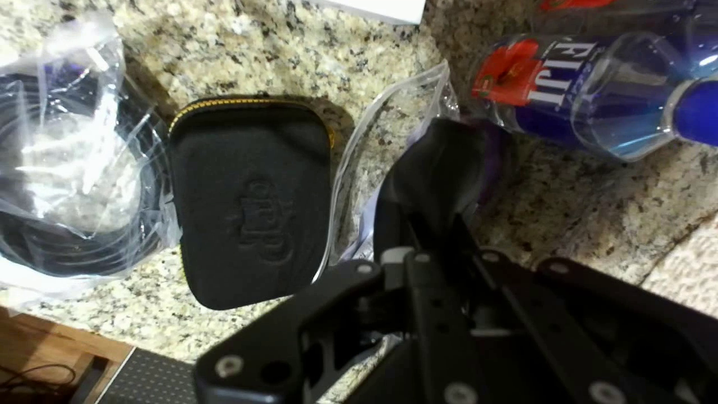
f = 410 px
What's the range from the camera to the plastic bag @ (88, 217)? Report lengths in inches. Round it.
11 in.
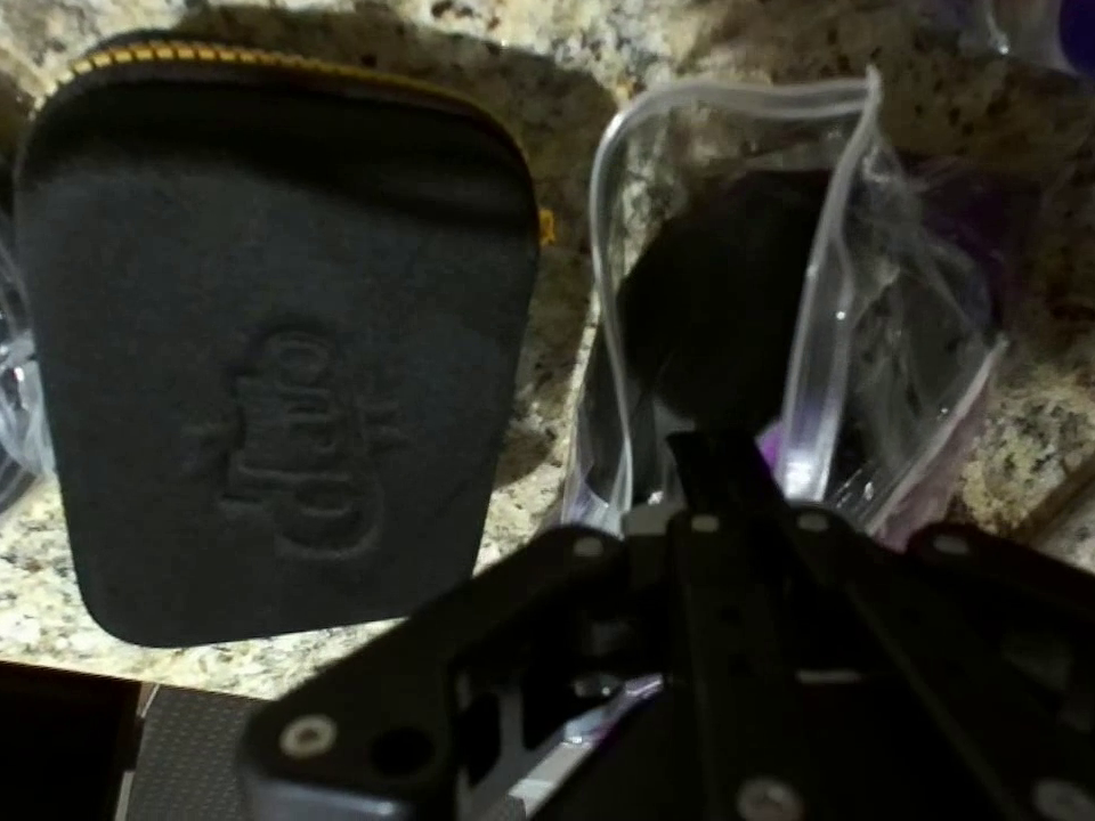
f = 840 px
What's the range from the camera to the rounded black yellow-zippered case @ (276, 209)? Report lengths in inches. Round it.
6 in.
